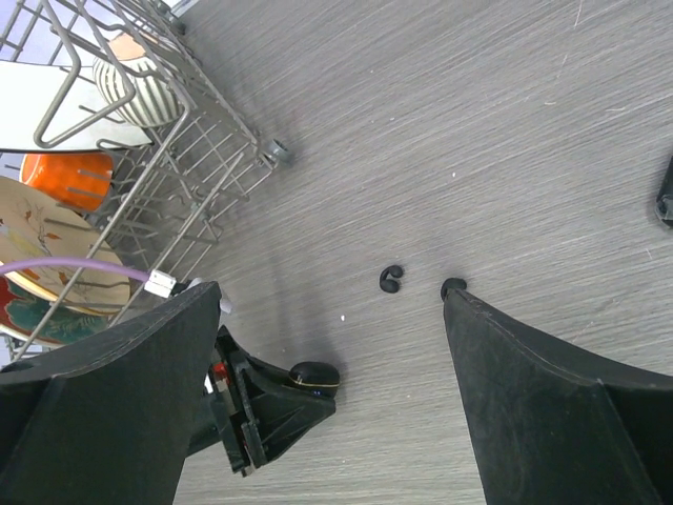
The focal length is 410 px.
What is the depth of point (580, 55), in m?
0.334
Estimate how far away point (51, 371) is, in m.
0.073
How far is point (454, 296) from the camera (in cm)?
14.2
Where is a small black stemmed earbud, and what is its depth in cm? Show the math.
Position in the image: (389, 284)
Endpoints: (391, 265), (391, 293)
Apparent span = 293 - 265 = 28 px
Real span: about 2.6 cm
Distance from the camera = focal length * real span / apparent span = 410 * 2.6 / 28 = 38.1 cm
